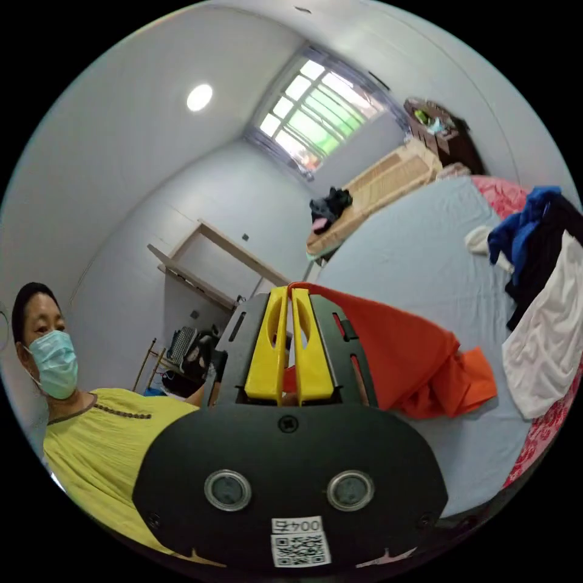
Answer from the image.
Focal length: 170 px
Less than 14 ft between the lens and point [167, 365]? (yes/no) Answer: Yes
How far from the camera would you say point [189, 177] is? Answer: Roughly 9 ft
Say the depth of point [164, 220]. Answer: Roughly 8 ft
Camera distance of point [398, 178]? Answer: Roughly 6 ft
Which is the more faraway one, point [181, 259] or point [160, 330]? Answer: Point [181, 259]
